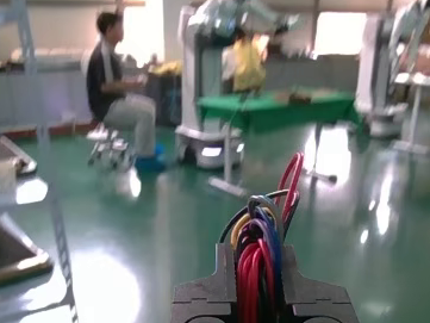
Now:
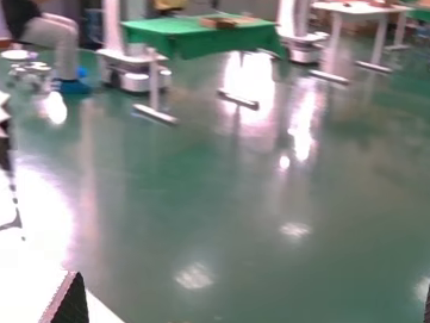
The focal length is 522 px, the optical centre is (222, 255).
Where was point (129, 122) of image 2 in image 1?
[202, 197]
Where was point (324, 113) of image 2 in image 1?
[406, 186]
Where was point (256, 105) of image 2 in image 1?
[334, 179]
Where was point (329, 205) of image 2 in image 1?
[414, 285]
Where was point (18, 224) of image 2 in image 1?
[70, 302]
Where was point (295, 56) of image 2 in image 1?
[374, 129]
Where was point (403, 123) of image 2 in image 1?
out of view
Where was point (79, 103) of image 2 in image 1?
[154, 179]
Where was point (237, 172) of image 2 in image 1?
[311, 247]
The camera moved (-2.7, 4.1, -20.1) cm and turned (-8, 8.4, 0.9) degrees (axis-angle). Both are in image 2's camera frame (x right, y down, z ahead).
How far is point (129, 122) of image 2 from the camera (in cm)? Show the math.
Match in image 1: (202, 197)
Lens distortion: small
With the camera's turn undone = (202, 197) rotated by (8, -8.4, -0.9) degrees = (121, 121)
Disparity in x = 121 − 129 = -8 px, too small to triangulate
Depth ≈ 409.9 cm
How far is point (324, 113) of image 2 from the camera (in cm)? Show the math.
Match in image 1: (406, 186)
Lens distortion: small
With the camera's turn undone = (406, 186) rotated by (8, -8.4, -0.9) degrees = (326, 112)
Disparity in x = 326 − 324 = 2 px, too small to triangulate
Depth ≈ 441.5 cm
